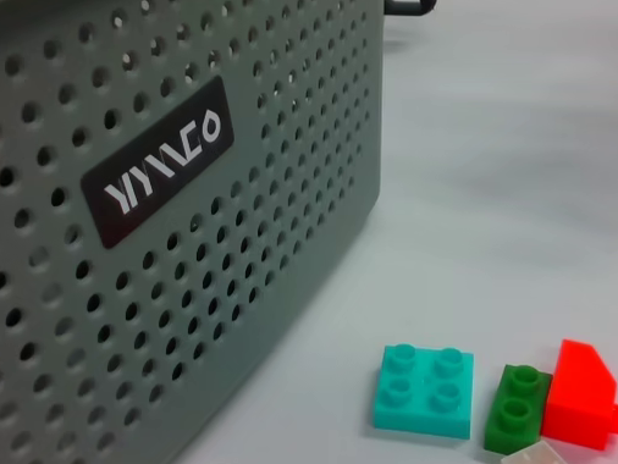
Along the camera's viewing axis, the teal block seen at (425,388) is 0.250 m out.
The spot at pixel (5,75) lies at a distance from the teal block seen at (425,388) of about 0.165 m.
Looking through the camera, the spot at pixel (602,386) is about 0.238 m away.
Of the spot at pixel (203,97) and the spot at pixel (410,22), the shallower in depth is the spot at pixel (203,97).
